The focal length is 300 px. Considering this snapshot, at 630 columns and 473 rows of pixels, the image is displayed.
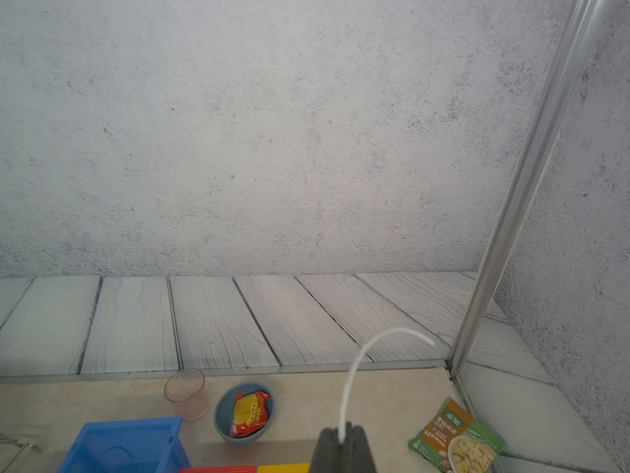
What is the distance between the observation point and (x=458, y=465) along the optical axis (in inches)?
19.40

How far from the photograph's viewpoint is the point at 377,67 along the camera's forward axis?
427 millimetres

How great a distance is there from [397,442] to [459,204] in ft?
1.459

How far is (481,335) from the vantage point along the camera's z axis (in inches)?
23.91

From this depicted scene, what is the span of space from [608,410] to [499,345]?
21.6 centimetres

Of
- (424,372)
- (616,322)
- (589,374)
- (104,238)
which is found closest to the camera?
(616,322)

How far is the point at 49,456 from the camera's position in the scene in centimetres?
55.8

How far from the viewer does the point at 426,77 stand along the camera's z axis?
43.2cm

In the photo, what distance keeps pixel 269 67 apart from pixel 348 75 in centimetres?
10.9

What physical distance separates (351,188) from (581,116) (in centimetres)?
33.7

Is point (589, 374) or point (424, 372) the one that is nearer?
point (589, 374)

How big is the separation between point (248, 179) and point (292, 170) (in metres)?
0.072

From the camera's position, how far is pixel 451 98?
1.453 feet

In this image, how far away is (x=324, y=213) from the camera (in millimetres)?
533

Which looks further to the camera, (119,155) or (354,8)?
(119,155)

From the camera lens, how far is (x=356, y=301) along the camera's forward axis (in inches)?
24.42

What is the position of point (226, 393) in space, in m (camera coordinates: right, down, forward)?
(-0.178, 0.301, 0.599)

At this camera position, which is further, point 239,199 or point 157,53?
point 239,199

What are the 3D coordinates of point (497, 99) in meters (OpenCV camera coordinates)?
(0.277, -0.191, 0.441)

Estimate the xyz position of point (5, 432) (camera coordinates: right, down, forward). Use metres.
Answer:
(-0.594, 0.355, 0.600)

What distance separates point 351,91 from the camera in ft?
1.449

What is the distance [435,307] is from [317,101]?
0.458 meters

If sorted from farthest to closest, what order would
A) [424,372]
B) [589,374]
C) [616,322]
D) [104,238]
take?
[424,372] > [104,238] > [589,374] > [616,322]
